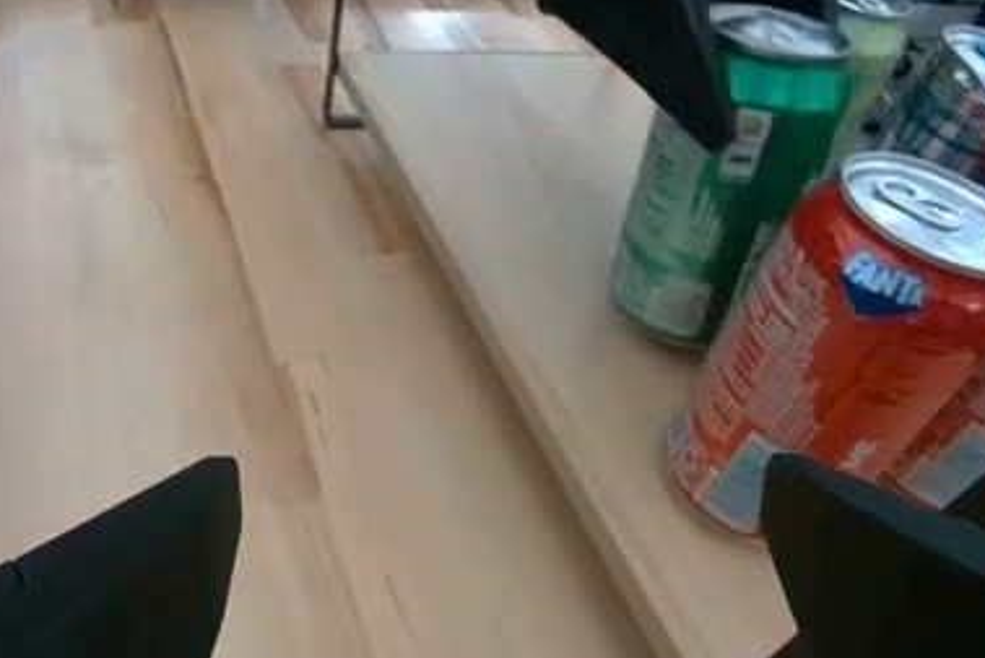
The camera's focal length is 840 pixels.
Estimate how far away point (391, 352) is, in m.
0.39
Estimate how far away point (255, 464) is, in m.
0.33
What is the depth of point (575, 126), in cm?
48.3
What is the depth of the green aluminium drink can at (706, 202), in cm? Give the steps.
True size ≈ 12.5 cm
Opposite edges: (642, 323), (805, 18)
Size in pixels = √((805 − 642)² + (323 − 18)²) = 346 px
Depth = focal length × true size ÷ size in pixels = 840 × 12.5 ÷ 346 = 30.3 cm
